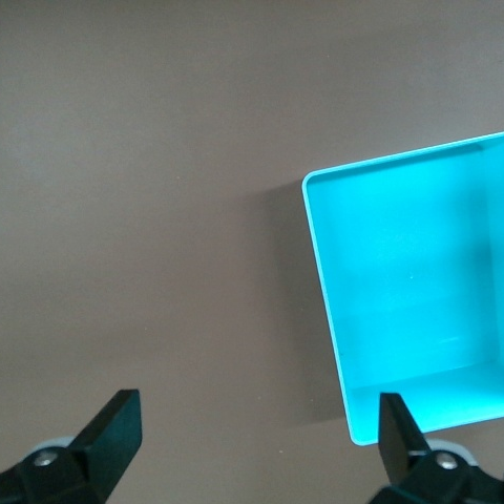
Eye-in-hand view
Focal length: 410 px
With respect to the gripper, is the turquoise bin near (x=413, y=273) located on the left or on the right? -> Right, I think.
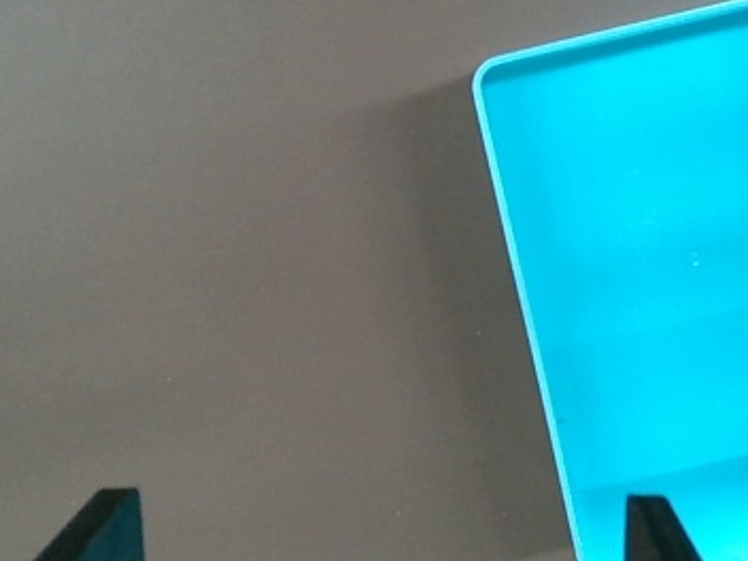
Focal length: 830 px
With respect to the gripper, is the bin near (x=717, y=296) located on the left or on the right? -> Right, I think.
